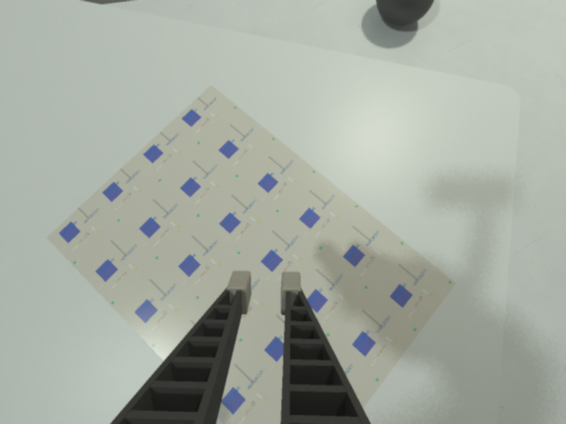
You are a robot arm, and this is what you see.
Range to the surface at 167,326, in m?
Around 0.267 m.
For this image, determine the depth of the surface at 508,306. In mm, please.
Around 270 mm.
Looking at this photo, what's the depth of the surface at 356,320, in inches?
Around 10.5 in.
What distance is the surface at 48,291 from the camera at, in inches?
Around 10.8 in.
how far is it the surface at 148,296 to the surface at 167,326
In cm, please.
Around 3.1 cm.
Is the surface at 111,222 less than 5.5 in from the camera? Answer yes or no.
No.
